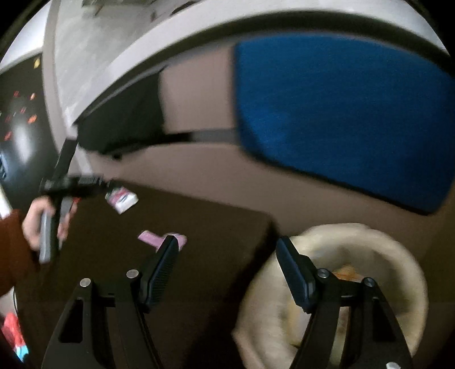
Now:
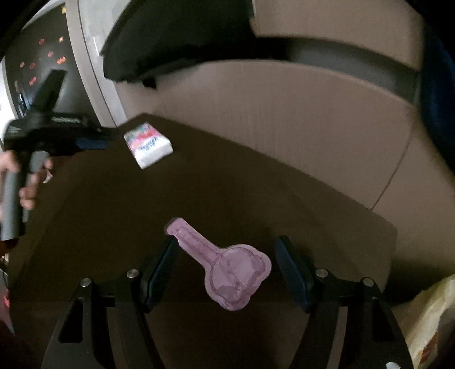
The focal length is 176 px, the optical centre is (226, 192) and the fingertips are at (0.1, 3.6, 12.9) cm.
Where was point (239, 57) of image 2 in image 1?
[166, 143]
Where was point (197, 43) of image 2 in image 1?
[144, 136]
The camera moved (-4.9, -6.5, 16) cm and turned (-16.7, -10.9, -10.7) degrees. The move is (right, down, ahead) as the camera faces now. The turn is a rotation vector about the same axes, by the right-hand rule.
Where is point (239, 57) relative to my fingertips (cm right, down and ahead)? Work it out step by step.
Match in image 1: (166, 143)
Lens distortion: too large to triangulate
Estimated depth ≈ 15.2 cm
Right of the camera ≈ 1.4 cm
Down from the camera ≈ -15.0 cm
Offset = (right, down, depth) − fingertips = (1.4, -15.0, 15.2) − (0.1, 3.6, 12.9) = (1.3, -18.6, 2.3) cm
Would the fingertips close on that exact spot? no
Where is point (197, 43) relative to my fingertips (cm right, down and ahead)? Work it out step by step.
Match in image 1: (144, 136)
Lens distortion: too large to triangulate
Estimated depth ≈ 14.5 cm
Right of the camera ≈ -3.3 cm
Down from the camera ≈ -17.2 cm
Offset = (right, down, depth) − fingertips = (-3.3, -17.2, 14.5) − (0.1, 3.6, 12.9) = (-3.4, -20.8, 1.6) cm
Would the fingertips close on that exact spot? no
